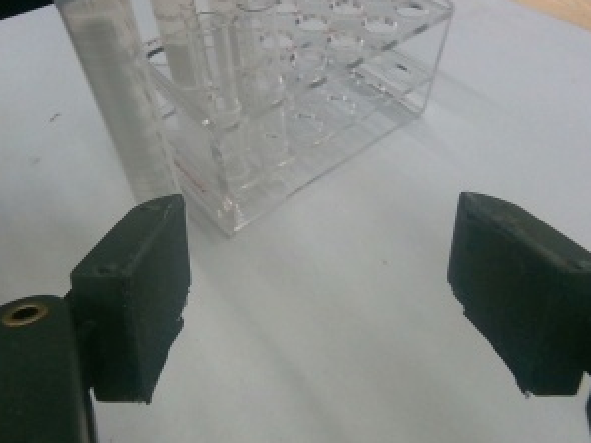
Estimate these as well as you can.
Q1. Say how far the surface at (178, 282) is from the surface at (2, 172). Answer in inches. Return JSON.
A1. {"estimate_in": 8.7}

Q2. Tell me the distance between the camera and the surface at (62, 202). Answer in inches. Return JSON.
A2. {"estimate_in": 9.4}

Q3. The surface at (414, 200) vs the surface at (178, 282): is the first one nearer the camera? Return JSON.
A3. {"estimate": false}

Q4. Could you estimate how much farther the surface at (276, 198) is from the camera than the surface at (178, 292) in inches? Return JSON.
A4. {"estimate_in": 5.7}

